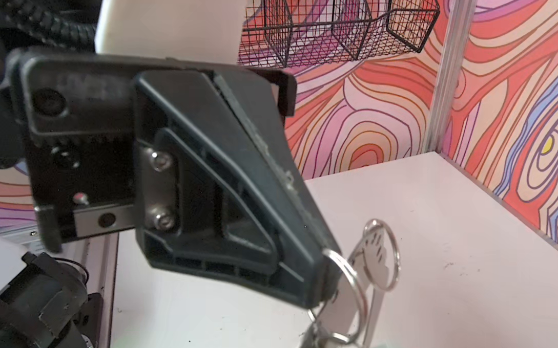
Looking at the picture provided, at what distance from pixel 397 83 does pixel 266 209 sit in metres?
0.749

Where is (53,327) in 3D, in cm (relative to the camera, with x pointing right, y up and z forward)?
(-22.1, -14.6, 37.7)

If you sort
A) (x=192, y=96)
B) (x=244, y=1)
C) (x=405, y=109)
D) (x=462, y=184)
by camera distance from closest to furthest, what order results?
(x=192, y=96), (x=244, y=1), (x=462, y=184), (x=405, y=109)

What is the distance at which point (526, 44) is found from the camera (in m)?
0.588

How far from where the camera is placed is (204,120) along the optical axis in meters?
0.107

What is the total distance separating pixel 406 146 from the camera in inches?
33.68

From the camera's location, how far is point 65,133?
0.113m

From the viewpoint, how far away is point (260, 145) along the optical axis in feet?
0.344

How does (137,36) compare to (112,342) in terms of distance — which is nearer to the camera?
(137,36)

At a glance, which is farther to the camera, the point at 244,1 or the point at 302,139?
the point at 302,139

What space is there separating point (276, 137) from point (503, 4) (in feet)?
2.423

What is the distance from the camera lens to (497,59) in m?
0.653

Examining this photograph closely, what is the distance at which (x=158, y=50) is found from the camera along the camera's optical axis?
139mm

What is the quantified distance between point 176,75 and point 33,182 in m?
0.060

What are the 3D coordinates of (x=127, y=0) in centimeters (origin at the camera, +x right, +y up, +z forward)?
(-4.7, 5.2, 12.4)

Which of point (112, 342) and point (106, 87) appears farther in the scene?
point (112, 342)

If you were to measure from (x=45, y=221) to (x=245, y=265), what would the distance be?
3.02 inches

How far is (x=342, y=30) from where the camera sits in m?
0.634

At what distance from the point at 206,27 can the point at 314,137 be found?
64.1 cm

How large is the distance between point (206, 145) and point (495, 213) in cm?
69.3

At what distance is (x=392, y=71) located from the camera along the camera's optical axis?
74.3 cm

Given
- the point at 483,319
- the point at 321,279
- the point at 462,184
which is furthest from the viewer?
the point at 462,184

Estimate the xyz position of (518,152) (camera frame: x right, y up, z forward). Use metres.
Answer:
(0.483, 0.041, 0.629)
